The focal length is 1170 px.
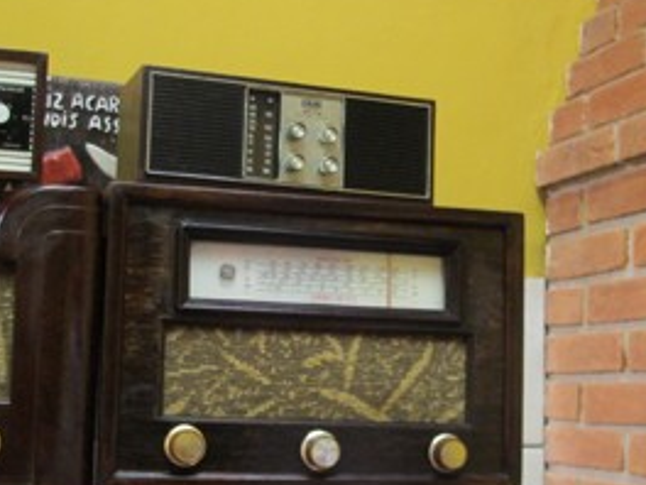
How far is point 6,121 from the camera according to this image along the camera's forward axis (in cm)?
116

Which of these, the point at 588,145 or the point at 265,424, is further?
the point at 588,145

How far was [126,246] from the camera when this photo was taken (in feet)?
3.77

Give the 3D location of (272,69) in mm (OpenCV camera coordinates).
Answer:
(-78, -272, 1898)

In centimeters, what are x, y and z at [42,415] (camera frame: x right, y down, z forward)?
(-26, 16, 111)

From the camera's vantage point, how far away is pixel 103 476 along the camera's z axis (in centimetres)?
111

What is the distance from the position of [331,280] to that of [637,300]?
0.69 meters

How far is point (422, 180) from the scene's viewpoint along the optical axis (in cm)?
129

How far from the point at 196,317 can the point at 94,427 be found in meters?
0.14

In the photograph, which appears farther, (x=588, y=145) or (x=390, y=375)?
(x=588, y=145)

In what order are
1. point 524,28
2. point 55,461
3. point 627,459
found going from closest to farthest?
1. point 55,461
2. point 627,459
3. point 524,28

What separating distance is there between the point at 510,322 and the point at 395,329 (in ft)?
0.42

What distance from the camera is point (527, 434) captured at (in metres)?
1.93

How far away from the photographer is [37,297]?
1.12 metres

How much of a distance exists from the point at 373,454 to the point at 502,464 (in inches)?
5.7

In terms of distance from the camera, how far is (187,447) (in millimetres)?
1125

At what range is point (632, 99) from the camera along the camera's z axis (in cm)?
180

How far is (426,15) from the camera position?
6.53ft

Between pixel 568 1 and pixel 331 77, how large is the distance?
454mm

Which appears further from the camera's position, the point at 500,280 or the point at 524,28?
the point at 524,28

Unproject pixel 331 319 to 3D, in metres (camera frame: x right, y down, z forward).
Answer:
(0.01, 0.08, 1.19)

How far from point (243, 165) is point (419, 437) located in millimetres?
337

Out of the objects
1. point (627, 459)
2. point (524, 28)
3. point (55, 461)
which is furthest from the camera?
point (524, 28)
